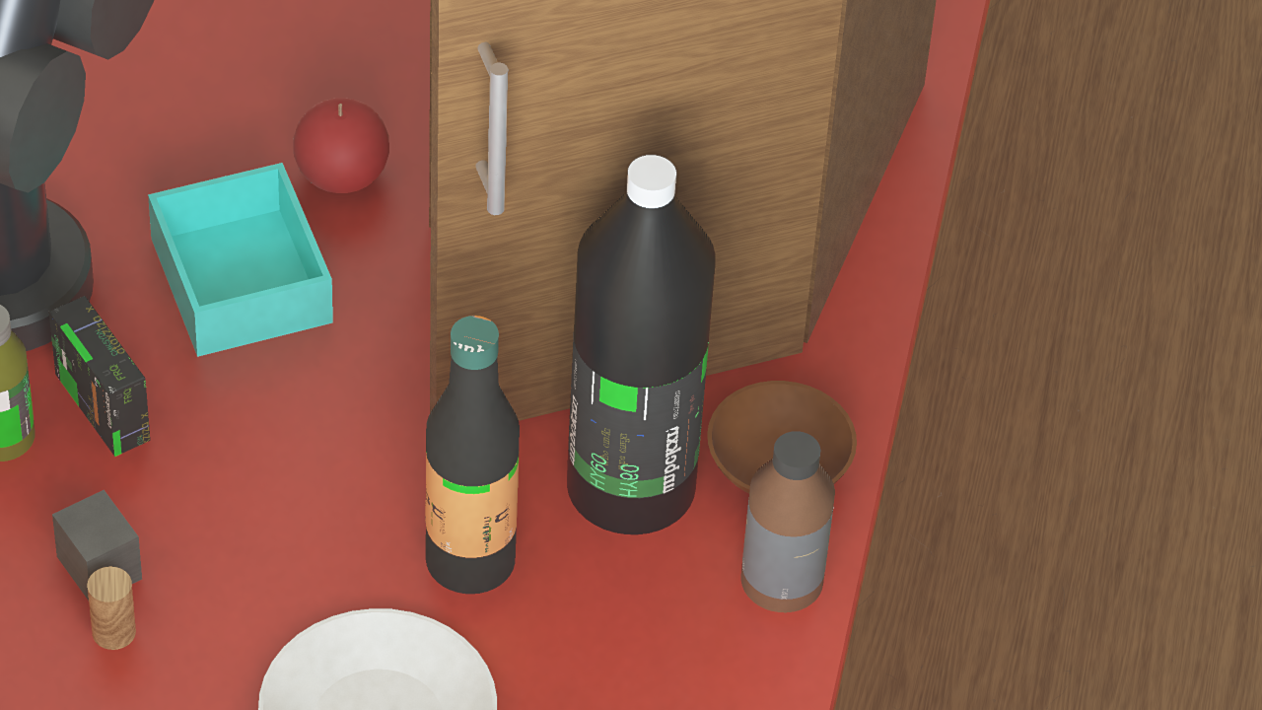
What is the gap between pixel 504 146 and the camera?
250.8 cm

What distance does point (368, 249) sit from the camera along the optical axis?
2877mm

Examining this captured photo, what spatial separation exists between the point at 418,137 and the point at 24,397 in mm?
395

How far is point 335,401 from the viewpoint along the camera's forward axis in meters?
2.787

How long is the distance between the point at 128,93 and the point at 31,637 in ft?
1.619

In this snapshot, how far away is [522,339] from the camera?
8.901 feet

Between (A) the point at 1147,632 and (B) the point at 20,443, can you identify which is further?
(A) the point at 1147,632

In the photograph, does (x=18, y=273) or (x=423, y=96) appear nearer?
(x=18, y=273)

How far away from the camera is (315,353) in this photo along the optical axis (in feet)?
9.231

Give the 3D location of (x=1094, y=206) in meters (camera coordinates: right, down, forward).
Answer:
(0.462, -0.148, 4.037)

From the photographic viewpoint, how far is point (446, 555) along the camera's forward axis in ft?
8.729

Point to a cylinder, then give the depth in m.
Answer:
(111, 607), 2.610 m

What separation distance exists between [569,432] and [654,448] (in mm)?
74

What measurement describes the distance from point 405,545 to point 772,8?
0.450m

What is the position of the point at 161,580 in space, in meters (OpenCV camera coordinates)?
(-0.311, 0.149, 2.682)

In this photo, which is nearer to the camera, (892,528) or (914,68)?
(914,68)

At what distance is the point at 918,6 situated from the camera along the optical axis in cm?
286.7

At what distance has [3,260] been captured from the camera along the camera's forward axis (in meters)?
2.764
